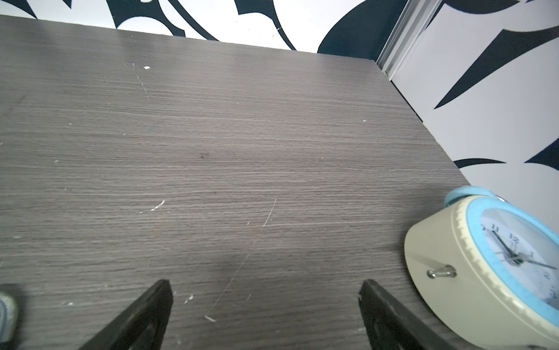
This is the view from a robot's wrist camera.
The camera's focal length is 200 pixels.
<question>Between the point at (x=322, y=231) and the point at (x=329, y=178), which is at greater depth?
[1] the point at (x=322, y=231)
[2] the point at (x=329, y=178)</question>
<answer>2</answer>
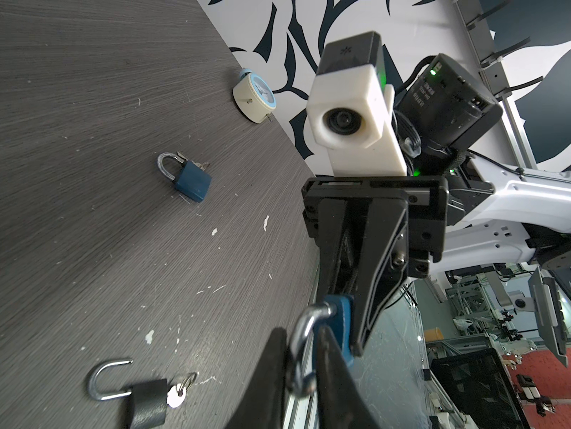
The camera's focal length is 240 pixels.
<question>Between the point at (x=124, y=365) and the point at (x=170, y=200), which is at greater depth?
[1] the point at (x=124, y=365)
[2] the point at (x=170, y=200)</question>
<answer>2</answer>
